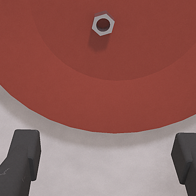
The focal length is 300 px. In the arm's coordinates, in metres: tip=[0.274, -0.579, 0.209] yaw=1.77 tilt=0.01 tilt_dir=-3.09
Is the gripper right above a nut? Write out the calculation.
Nut: at (106, 29)
Going straight down, the gripper lands at: (98, 31)
Error right in the image ≈ 0.007 m
Error up in the image ≈ 0.001 m
Image right, in the arm's axes = (cos(yaw), sin(yaw)) = (cos(1.77), sin(1.77)) = (-0.198, 0.980)
Image up, in the arm's axes = (-sin(yaw), cos(yaw)) = (-0.980, -0.198)
Move = error right × image right + error up × image up = 0.007 × (-0.198, 0.980) + 0.001 × (-0.980, -0.198) = (-0.002, 0.007) m
New position = tip + move = (0.274, -0.579) + (-0.002, 0.007) = (0.272, -0.572) m
Distance to move = √((-0.002)² + 0.007²) = 0.007 m
Lined up (within 0.02 m)? 0.007 < 0.02, so yes
